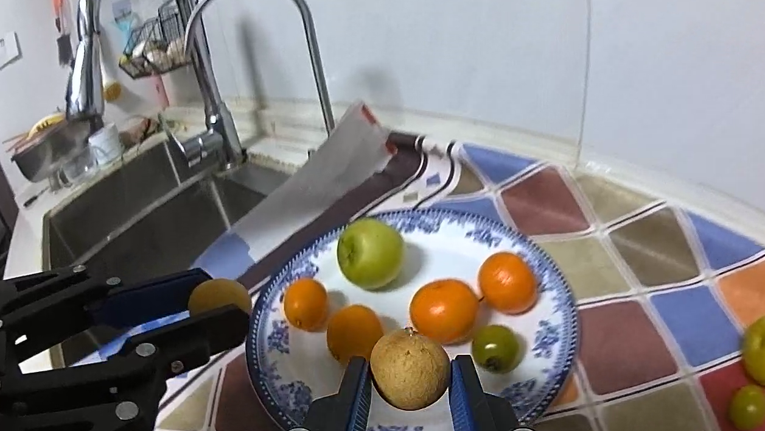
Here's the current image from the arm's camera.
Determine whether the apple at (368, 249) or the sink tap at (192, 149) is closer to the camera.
the apple

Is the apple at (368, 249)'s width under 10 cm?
yes

